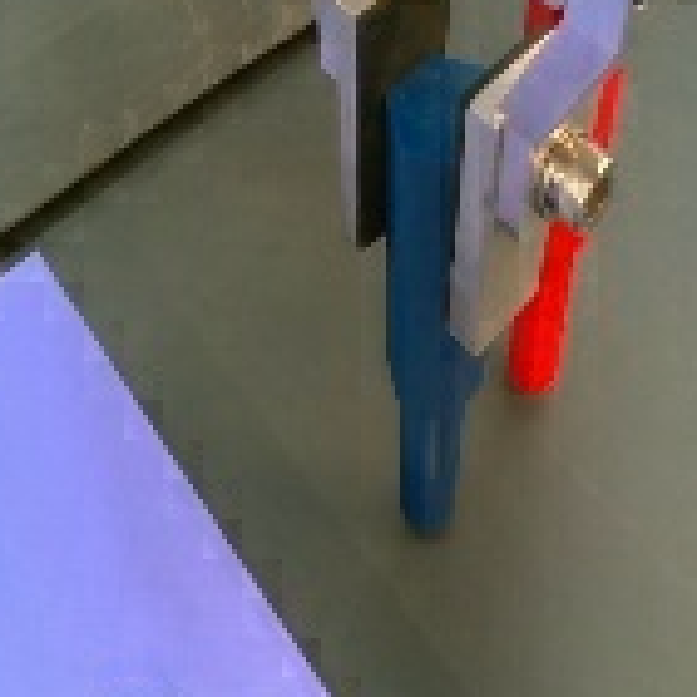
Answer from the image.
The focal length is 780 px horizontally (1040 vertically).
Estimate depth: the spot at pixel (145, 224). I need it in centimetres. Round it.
Maybe 28 cm.
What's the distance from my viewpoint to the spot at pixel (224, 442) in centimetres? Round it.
Looks like 23 cm.
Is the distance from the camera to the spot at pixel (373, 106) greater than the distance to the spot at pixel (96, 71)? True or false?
false
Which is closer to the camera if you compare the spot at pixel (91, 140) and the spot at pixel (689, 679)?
The spot at pixel (689, 679) is nearer the lens.
